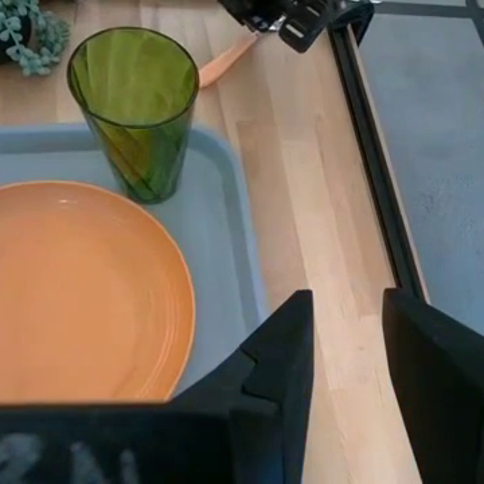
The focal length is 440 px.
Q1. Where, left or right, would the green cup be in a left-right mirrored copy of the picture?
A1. Right.

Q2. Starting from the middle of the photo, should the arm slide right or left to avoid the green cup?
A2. Right.

